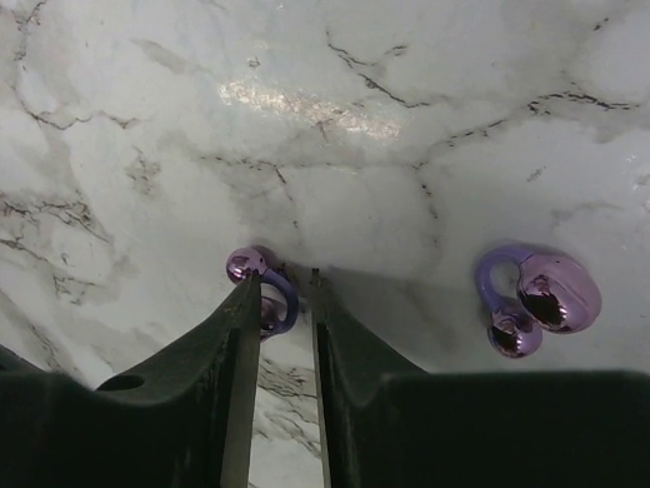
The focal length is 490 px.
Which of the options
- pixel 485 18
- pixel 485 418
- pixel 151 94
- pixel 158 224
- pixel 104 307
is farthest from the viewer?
pixel 104 307

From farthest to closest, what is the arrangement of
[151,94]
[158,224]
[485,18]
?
[158,224] > [151,94] > [485,18]

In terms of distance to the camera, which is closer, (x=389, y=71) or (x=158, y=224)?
(x=389, y=71)

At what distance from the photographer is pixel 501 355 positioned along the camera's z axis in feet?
0.448

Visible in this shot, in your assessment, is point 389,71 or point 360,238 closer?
point 389,71

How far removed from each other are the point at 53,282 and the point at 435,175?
18.0 centimetres

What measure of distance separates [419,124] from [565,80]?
0.032m

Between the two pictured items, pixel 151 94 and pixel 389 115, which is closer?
pixel 389 115

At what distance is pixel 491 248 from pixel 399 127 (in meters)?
0.038

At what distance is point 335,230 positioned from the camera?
0.141 meters

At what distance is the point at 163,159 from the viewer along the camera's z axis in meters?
0.157

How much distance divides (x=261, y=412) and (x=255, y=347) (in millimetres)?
61

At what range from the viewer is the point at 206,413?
0.076m

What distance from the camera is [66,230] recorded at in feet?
0.640

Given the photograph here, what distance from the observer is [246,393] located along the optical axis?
122 millimetres

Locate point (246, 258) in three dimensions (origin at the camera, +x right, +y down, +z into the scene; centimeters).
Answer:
(-2.5, 0.4, 15.6)

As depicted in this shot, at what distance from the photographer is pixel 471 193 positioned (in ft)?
0.395

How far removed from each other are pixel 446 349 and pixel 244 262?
2.63 inches

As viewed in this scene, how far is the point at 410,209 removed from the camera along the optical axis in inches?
5.08

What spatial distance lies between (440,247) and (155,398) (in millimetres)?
86

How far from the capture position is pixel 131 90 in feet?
0.493

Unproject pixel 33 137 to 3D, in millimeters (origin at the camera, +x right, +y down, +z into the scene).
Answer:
(-111, -41, 179)

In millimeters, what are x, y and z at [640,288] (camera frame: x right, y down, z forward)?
(72, 10, 114)
